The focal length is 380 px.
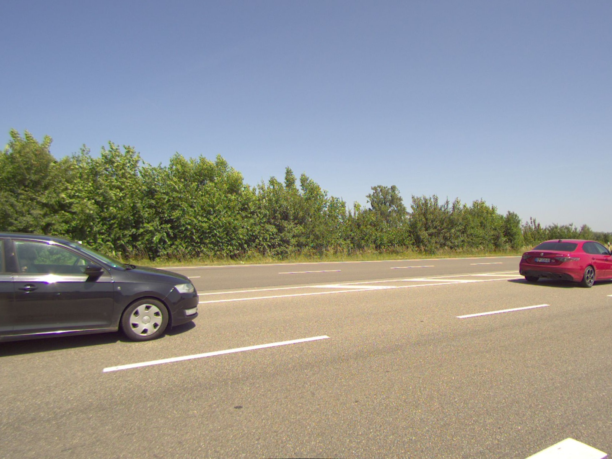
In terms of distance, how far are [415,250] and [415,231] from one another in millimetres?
2316

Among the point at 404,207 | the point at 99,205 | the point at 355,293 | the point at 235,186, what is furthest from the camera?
the point at 404,207

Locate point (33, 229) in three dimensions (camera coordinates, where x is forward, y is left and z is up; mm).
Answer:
(16490, 11957, 9)

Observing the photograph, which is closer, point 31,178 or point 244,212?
point 31,178

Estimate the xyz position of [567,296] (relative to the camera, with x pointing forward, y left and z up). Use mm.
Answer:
(9256, -6417, -1581)

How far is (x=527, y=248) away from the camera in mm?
11822

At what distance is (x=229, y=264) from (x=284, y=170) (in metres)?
11.9

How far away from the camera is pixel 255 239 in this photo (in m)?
21.4

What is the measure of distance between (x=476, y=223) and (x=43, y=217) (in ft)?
102

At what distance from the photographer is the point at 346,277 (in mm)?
12240

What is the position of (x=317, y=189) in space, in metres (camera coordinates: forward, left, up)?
(26.11, -0.80, 2.65)

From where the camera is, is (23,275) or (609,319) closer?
(23,275)

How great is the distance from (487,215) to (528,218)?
12.8 m

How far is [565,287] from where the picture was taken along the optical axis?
1079cm

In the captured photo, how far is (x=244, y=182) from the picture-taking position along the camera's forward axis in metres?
24.5

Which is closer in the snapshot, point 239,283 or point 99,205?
point 239,283

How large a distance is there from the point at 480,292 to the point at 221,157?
55.7 ft

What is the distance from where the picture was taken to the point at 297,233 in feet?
78.7

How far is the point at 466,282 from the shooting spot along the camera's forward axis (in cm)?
1150

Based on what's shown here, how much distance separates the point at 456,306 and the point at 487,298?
1618 millimetres

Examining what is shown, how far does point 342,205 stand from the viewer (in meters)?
28.0

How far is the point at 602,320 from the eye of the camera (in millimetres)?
6767

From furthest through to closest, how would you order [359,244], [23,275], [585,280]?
[359,244]
[585,280]
[23,275]
